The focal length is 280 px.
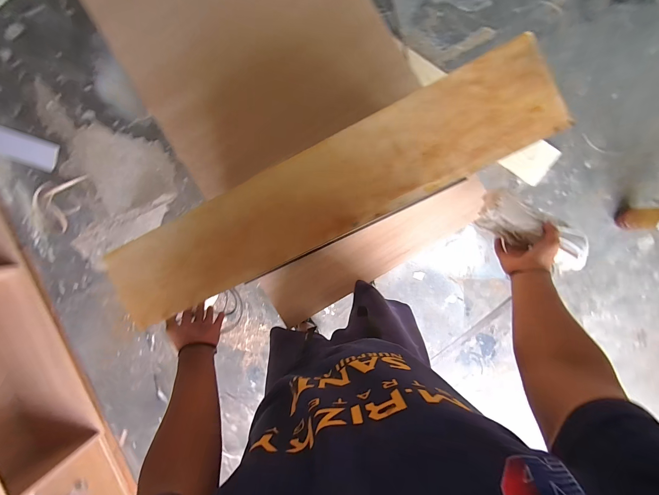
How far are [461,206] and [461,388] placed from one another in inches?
35.12

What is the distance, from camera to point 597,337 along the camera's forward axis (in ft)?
4.096

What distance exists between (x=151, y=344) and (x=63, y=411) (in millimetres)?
715

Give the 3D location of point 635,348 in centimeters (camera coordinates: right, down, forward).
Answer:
(132.4, 43.7, 123.3)

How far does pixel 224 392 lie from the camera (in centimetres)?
138.1

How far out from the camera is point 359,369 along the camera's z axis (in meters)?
0.339

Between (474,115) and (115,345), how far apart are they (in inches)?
72.43

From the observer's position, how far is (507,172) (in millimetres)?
1209

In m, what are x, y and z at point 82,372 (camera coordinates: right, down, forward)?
(-1.363, 0.691, 1.575)

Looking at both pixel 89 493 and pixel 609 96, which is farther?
pixel 89 493

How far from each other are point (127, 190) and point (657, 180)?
2.315m

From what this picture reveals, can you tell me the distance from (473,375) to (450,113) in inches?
50.09

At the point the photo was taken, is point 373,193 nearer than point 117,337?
Yes

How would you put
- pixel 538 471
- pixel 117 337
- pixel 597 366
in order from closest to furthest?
pixel 538 471, pixel 597 366, pixel 117 337

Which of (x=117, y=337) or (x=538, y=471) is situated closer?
(x=538, y=471)

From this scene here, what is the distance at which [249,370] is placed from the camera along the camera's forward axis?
1.389m

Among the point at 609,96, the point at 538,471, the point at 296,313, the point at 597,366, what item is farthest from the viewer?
the point at 609,96

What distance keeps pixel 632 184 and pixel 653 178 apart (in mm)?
63

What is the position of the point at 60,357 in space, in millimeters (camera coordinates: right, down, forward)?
(-1454, 592, 1542)

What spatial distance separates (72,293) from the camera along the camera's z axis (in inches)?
57.76

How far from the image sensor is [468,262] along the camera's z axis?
1263 millimetres

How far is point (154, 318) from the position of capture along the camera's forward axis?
1.491 ft

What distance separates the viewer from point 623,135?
1107mm
